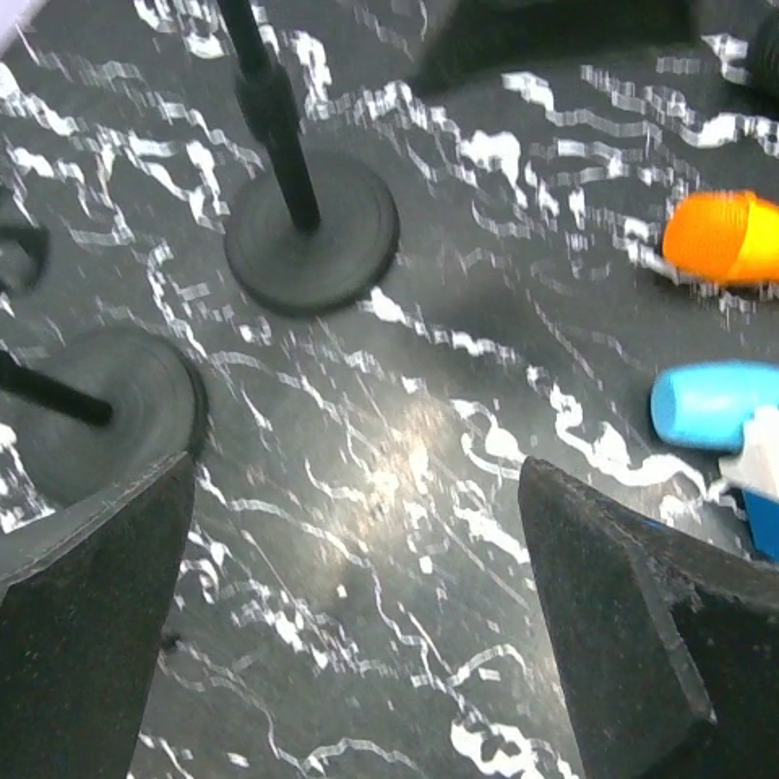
- If the camera were centred on the microphone near column 723, row 236 and should pan to centre the black stand pole near column 312, row 239, which pan direction would be an error, left or right?
- right
- Is it false or true that the microphone near column 723, row 236 lies on the side of the black stand pole near column 312, row 239 opposite the left?
- true
